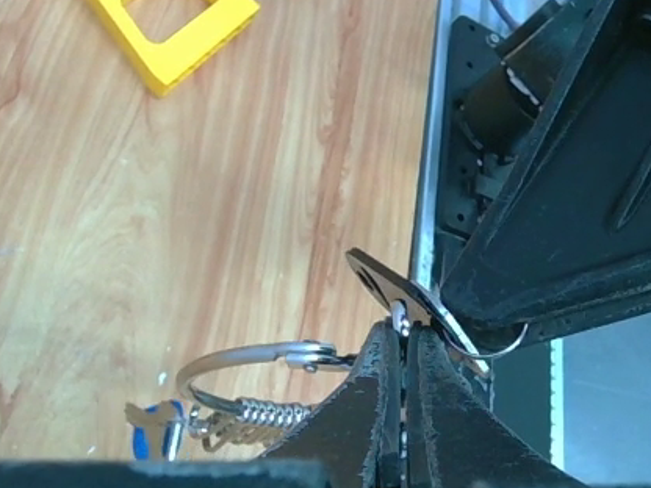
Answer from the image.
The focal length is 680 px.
The camera depth at the point at (504, 257) is 5.2 in.
Measured point to point, the point at (484, 133) and the point at (443, 246) are 3.6 in apart.
Of the point at (27, 258) and the point at (443, 246), the shallower in depth is the point at (27, 258).
The distance separating the point at (362, 215) and the point at (27, 258) is roughly 7.8 in.
In the depth comparison of the point at (607, 227) and the point at (426, 211), the closer one is the point at (607, 227).
The point at (484, 133) has a depth from the camera of 19.3 in.
